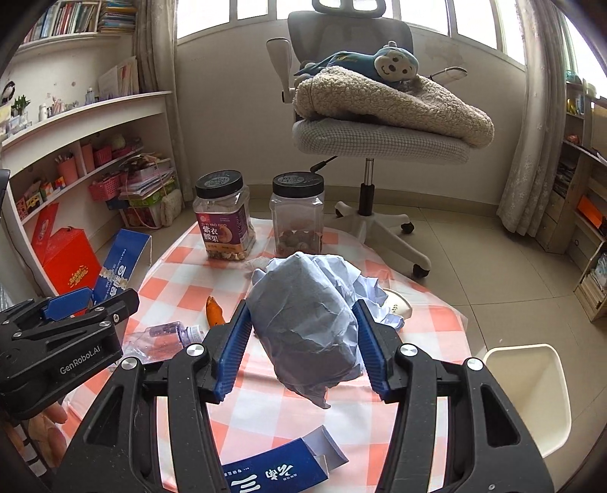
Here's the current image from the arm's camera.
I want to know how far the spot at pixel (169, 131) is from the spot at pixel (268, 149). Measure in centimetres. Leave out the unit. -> 60.4
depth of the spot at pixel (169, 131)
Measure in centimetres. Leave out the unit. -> 106.1
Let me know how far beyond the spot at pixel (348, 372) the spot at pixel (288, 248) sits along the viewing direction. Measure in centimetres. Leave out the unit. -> 37.1
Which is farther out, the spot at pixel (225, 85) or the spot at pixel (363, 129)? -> spot at pixel (225, 85)
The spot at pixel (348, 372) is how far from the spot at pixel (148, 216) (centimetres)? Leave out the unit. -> 138.2
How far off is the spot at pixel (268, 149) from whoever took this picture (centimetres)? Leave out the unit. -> 119.6
